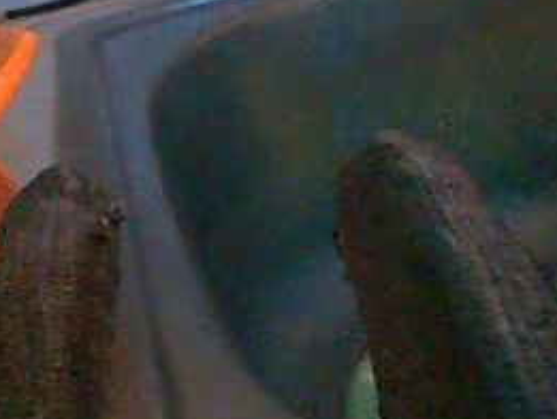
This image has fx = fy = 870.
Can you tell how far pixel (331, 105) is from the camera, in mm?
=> about 443 millimeters
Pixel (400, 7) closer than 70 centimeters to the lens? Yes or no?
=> yes
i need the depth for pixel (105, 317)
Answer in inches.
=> about 3.1 inches
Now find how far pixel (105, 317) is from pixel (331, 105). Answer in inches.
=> about 14.6 inches
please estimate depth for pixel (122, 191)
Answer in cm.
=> about 28.3 centimeters
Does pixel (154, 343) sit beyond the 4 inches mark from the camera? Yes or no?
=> yes
